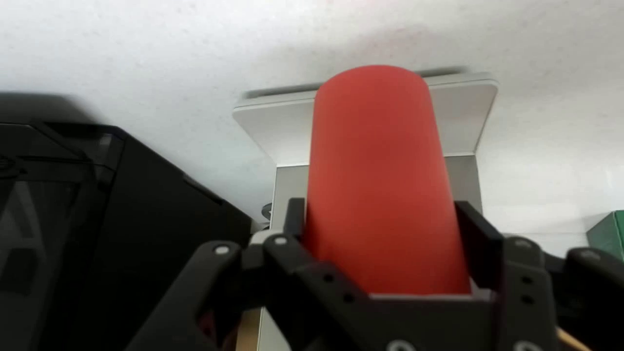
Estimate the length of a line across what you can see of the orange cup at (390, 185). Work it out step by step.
Physical size ≈ 6.3 cm
Endpoints: (307, 202), (446, 174)
Apparent size = √((446 − 307)² + (202 − 174)²) = 142 px
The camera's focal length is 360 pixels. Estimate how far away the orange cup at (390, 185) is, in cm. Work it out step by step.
Distance from the camera = focal length × physical size / apparent size = 360 × 6.3 / 142 = 16.0 cm
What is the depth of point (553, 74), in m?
0.240
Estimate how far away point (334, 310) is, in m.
0.083
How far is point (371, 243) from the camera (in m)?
0.134
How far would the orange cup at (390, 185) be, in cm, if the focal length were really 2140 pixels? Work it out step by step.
Distance from the camera = focal length × physical size / apparent size = 2140 × 6.3 / 142 = 94.9 cm
